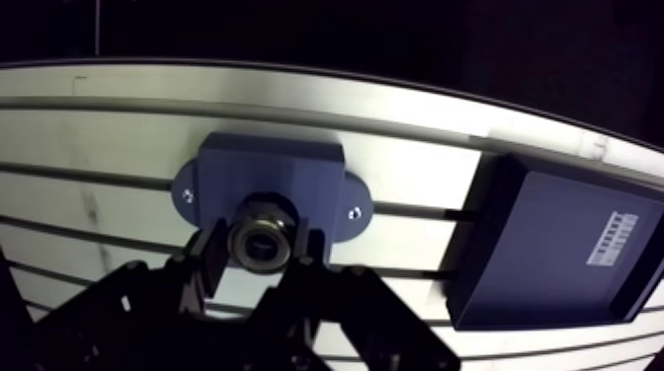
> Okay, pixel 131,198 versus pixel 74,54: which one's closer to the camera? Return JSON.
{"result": "pixel 74,54"}
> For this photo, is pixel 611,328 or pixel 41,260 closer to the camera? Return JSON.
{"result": "pixel 41,260"}
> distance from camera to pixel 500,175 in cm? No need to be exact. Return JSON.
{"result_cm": 21}
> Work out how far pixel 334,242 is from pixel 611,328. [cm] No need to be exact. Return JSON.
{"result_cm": 34}
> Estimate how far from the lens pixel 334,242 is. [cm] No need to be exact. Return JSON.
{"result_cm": 23}
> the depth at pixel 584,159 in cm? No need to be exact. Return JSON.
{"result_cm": 21}
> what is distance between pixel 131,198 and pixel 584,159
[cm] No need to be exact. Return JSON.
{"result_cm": 30}
